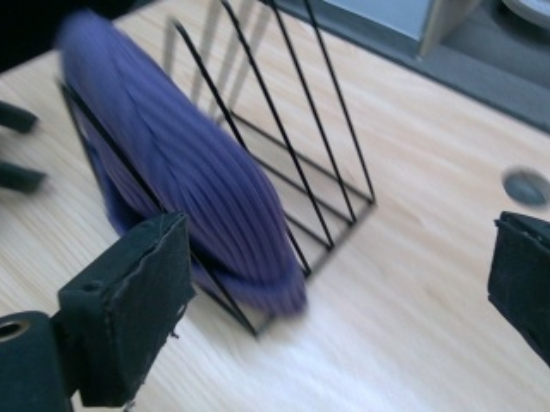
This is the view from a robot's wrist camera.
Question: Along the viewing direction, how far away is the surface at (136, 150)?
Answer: Approx. 0.203 meters.

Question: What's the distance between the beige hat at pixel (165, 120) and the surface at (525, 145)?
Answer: Not visible.

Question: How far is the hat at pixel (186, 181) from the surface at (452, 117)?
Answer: Approx. 0.321 meters.

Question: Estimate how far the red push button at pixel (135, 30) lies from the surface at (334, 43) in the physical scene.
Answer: Can't see any red push button.

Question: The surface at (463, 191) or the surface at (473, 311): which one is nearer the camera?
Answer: The surface at (473, 311).

